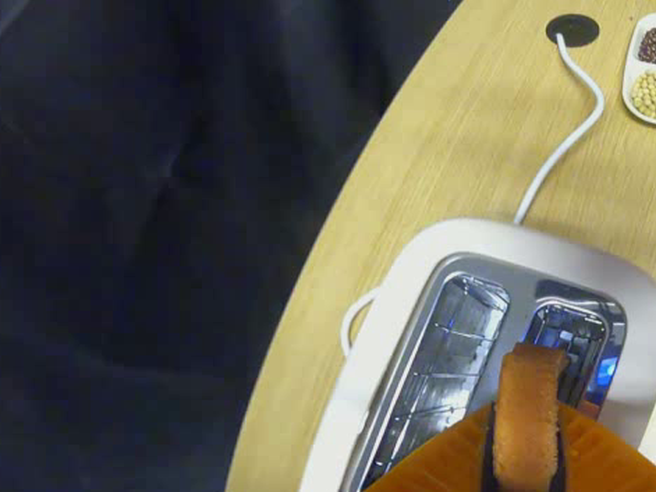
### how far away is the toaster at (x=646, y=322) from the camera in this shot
Approx. 13.5 centimeters.

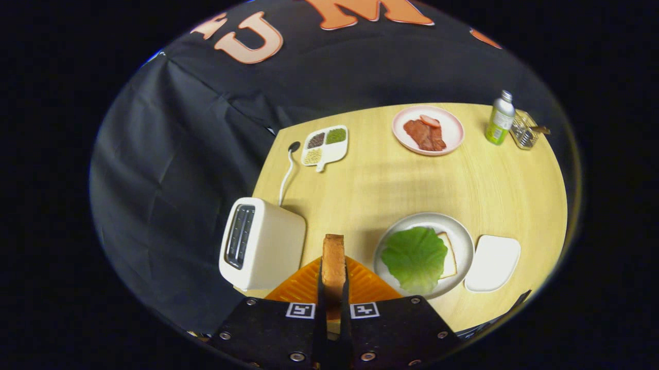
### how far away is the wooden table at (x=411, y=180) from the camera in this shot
Approx. 36.2 centimeters.

